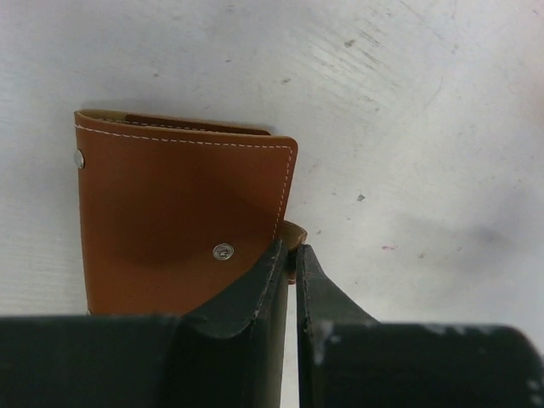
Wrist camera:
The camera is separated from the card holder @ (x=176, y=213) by six inches.
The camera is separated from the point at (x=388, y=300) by eleven inches.
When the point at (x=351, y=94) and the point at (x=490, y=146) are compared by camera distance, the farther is the point at (x=490, y=146).
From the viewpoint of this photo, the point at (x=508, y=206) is eleven inches away.
